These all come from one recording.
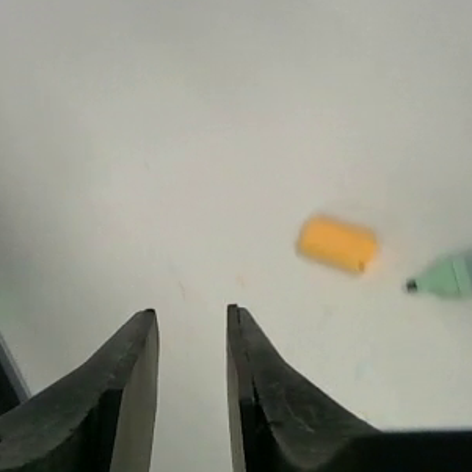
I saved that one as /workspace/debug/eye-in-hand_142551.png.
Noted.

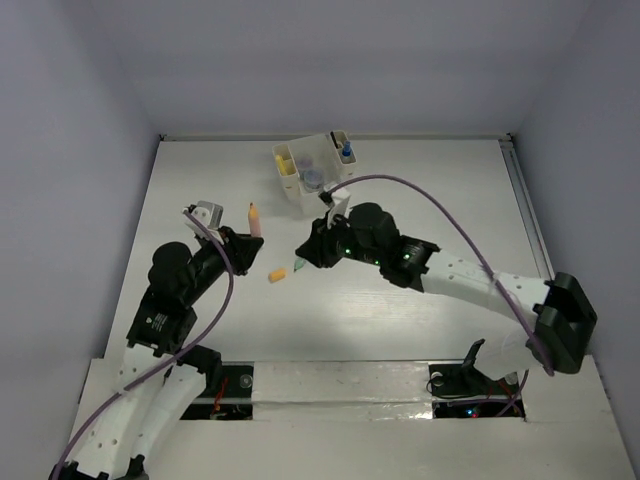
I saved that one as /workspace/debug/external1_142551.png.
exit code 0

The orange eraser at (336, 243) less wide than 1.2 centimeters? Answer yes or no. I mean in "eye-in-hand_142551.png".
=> No.
